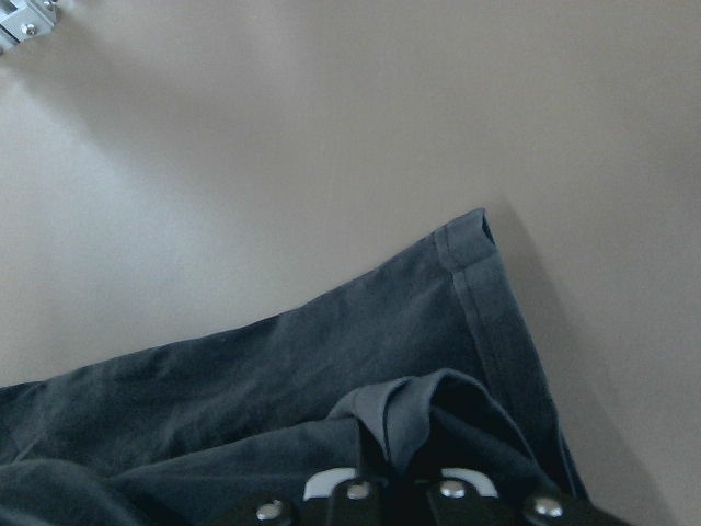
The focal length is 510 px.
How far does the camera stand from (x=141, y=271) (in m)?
0.309

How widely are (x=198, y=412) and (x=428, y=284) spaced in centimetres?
12.9

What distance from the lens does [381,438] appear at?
0.431 feet

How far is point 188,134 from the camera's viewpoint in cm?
34.5

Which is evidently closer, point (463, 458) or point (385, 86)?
point (463, 458)

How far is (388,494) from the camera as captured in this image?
11.1cm

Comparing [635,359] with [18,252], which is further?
[18,252]

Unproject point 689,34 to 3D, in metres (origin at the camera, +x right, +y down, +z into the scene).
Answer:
(0.172, -0.114, 0.254)

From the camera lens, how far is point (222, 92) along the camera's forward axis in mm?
350

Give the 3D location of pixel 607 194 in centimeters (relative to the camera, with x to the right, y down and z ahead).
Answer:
(11.8, -3.1, 23.1)

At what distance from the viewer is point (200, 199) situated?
316mm

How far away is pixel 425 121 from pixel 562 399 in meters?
0.162

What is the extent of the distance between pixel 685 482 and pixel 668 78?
0.185 metres

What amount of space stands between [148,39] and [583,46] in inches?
12.55

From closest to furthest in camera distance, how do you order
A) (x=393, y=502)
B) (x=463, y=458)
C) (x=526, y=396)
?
(x=393, y=502) < (x=463, y=458) < (x=526, y=396)

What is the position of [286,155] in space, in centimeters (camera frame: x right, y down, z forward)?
(-3.8, -6.4, 30.7)

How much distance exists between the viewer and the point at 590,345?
0.675ft

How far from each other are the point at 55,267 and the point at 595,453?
33.0 centimetres

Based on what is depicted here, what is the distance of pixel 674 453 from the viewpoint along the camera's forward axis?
181 millimetres

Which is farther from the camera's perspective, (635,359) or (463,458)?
(635,359)

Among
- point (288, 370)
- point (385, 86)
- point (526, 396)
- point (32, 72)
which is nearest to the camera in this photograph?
point (526, 396)

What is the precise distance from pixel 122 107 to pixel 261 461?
0.306 metres

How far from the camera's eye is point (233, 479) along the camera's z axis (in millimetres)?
182
